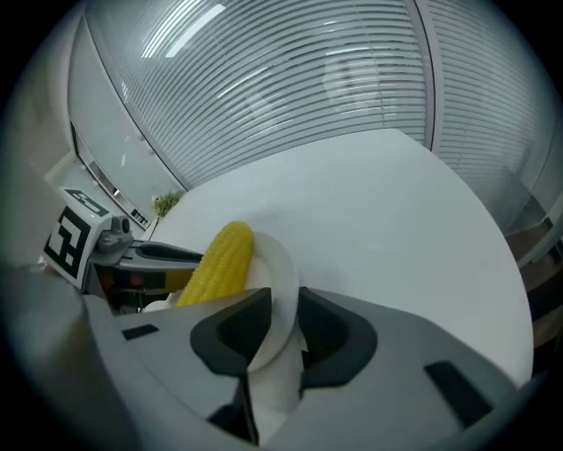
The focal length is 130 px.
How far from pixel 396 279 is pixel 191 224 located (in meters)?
0.42

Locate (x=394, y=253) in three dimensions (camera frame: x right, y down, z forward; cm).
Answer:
(10.5, 2.7, 10.1)

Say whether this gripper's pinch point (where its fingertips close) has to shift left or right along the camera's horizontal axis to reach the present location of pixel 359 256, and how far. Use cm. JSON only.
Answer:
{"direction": "right", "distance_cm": 8.0}

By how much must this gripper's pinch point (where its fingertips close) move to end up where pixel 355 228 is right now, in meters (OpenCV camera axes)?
(0.088, -0.048, 0.030)

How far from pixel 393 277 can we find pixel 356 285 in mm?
33

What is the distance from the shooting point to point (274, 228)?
0.612 ft

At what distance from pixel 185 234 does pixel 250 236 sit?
255mm

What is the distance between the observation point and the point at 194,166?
0.57 m

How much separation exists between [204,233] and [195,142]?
1.560 feet

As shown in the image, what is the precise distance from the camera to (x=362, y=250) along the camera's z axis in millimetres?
117

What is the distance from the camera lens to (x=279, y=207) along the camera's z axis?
21.6 centimetres

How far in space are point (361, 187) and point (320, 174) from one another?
84mm

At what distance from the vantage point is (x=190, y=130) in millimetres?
421

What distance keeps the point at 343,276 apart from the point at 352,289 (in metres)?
0.01

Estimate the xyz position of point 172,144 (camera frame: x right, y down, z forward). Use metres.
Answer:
(-0.527, -0.380, 0.476)

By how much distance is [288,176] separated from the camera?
0.28 m

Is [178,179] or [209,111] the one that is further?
[178,179]

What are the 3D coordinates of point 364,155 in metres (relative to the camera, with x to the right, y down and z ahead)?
(0.163, -0.136, 0.223)

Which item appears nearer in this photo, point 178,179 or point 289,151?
point 289,151

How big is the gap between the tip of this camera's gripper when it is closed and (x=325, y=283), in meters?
0.05

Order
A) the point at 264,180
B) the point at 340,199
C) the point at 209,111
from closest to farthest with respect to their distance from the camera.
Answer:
the point at 340,199 → the point at 264,180 → the point at 209,111

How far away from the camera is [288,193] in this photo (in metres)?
0.23

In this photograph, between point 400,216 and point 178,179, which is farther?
point 178,179

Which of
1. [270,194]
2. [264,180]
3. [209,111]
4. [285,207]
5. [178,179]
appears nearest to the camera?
[285,207]

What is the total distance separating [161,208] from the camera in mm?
558

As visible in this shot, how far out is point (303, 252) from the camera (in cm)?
14.4
